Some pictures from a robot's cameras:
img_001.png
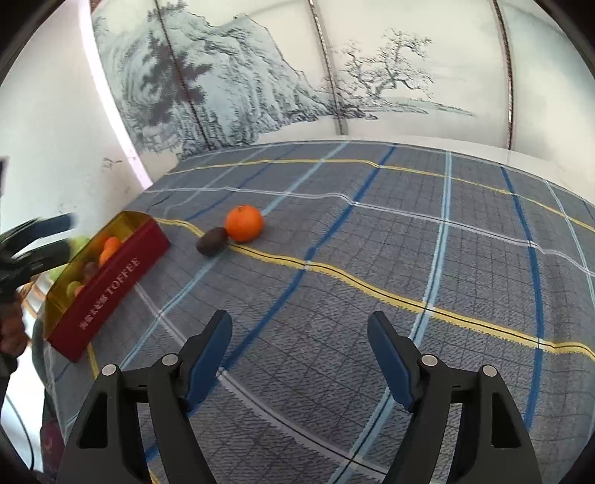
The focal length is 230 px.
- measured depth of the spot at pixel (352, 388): 11.5 centimetres.
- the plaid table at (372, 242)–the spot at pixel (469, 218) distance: 11.8 centimetres.
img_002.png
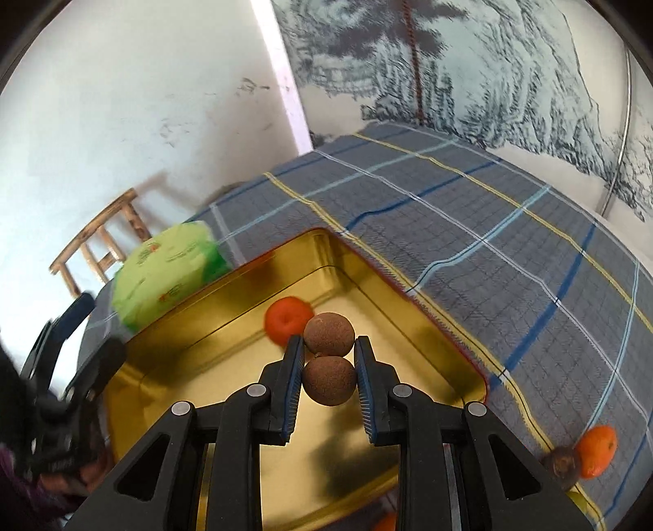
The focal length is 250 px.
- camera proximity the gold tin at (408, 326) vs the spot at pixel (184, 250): The gold tin at (408, 326).
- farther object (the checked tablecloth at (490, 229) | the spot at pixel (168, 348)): The checked tablecloth at (490, 229).
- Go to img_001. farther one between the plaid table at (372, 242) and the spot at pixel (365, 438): The plaid table at (372, 242).
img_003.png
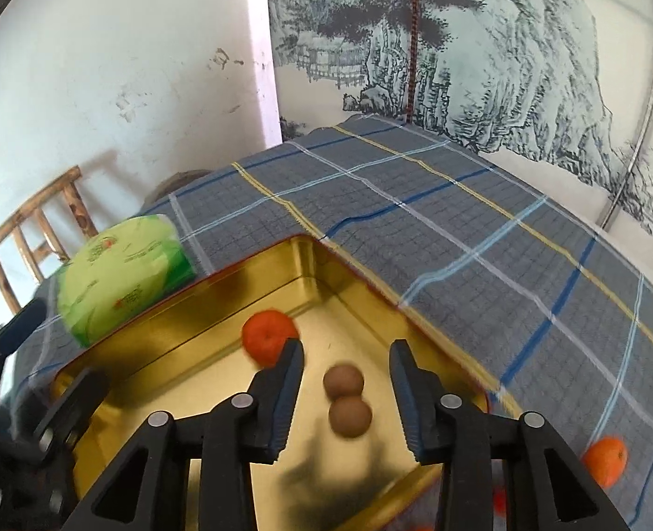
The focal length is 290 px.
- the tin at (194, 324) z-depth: 19.8 centimetres.
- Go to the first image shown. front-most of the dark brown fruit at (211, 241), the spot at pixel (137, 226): The dark brown fruit at (211, 241).
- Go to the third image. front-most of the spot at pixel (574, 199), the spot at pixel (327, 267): The spot at pixel (327, 267).
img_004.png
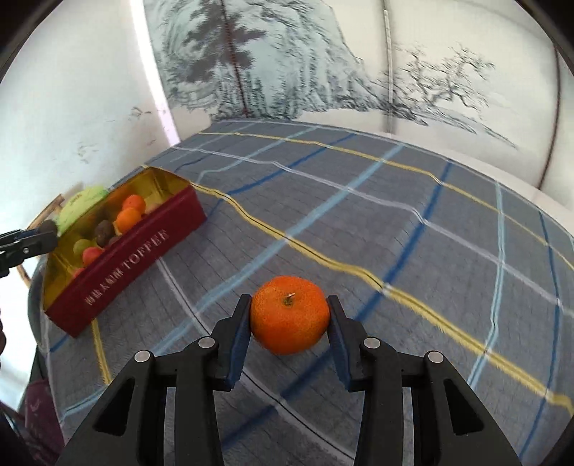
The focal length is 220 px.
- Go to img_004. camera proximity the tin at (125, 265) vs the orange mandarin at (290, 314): The orange mandarin.
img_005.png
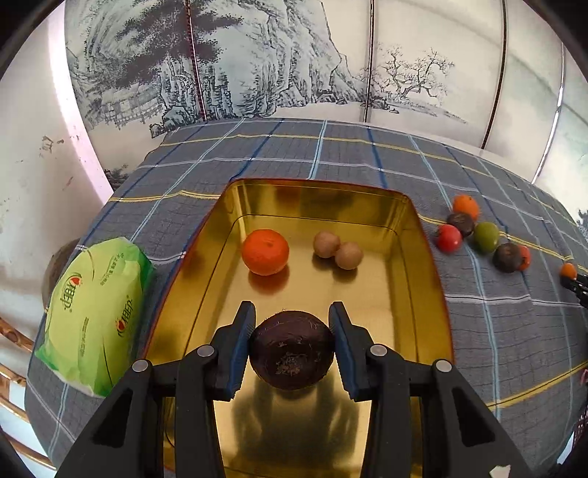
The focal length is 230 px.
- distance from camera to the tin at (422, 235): 16.0 centimetres.
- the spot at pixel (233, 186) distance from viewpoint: 20.6 centimetres.
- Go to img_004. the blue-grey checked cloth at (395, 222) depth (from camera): 20.8 centimetres.
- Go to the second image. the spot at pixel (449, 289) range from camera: 19.6 centimetres.
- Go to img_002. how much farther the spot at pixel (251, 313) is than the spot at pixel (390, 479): 10.6 centimetres.
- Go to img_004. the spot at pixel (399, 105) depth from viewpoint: 45.0 centimetres.
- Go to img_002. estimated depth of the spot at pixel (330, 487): 11.8 centimetres.
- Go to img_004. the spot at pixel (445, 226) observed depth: 19.4 centimetres.
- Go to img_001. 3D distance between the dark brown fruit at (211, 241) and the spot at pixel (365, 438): 21.6 centimetres.
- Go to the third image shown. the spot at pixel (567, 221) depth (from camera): 30.3 centimetres.
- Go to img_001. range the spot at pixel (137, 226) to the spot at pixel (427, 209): 44.6 centimetres.
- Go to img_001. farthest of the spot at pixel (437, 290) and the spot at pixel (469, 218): The spot at pixel (469, 218).
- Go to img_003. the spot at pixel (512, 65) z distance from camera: 34.7 centimetres.
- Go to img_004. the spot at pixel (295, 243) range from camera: 20.5 centimetres.
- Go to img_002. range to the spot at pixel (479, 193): 28.1 centimetres.
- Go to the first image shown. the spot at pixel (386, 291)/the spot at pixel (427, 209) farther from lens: The spot at pixel (427, 209).
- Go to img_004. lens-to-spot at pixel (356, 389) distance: 6.2 centimetres.
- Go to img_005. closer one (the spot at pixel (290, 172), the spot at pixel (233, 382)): The spot at pixel (233, 382).
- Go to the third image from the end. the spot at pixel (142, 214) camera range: 34.0 centimetres.
